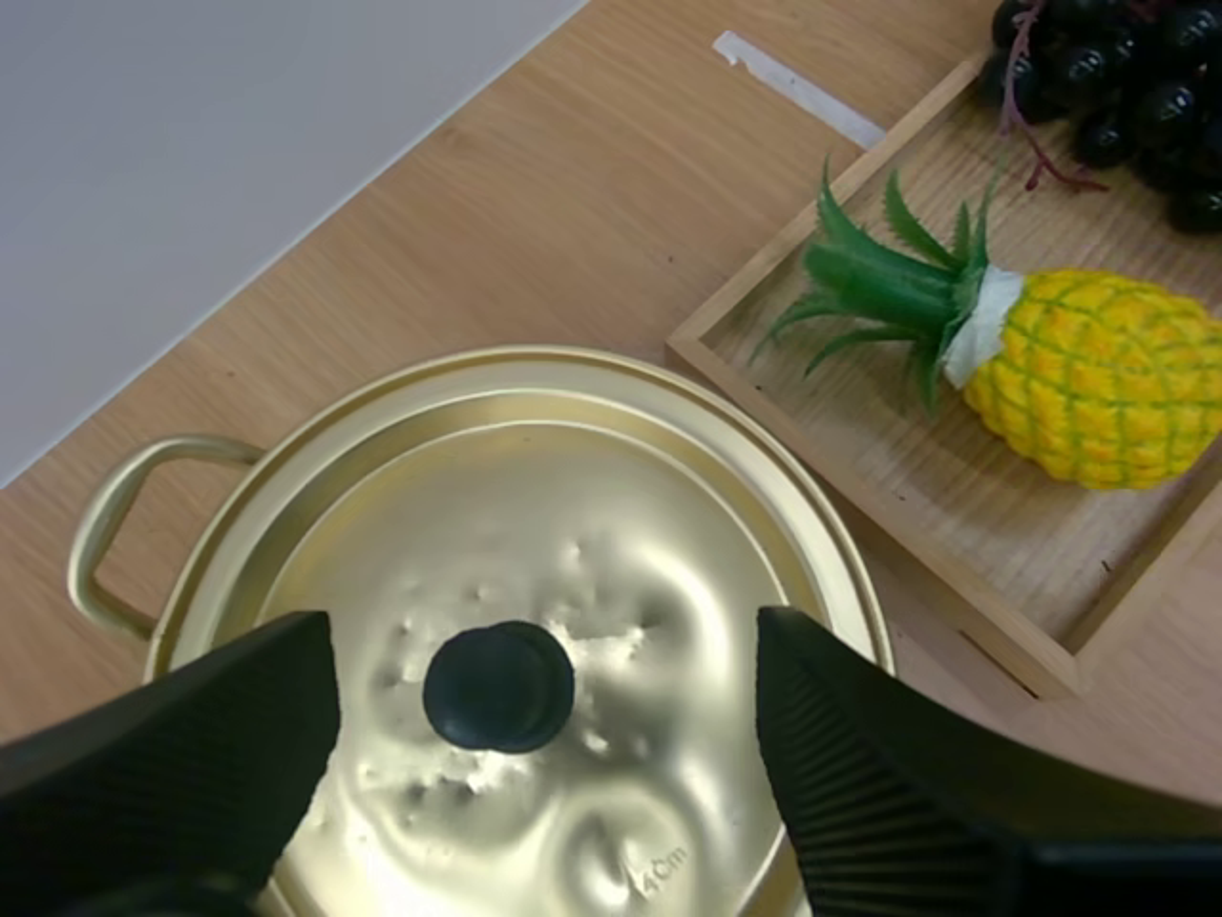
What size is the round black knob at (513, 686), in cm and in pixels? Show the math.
True size ≈ 3.1 cm
Opposite edges: (424, 686), (573, 686)
Size in pixels = 573 − 424 = 149 px
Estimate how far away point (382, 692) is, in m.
0.17
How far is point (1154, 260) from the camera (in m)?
0.26
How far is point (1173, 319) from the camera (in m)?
0.19
